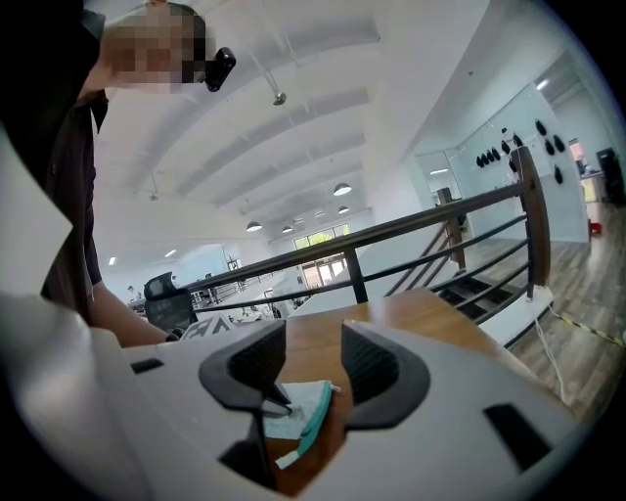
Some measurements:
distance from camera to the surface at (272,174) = 4.43 meters
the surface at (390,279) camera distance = 2.07 meters
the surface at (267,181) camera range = 4.53 meters
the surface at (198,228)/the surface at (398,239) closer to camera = the surface at (398,239)
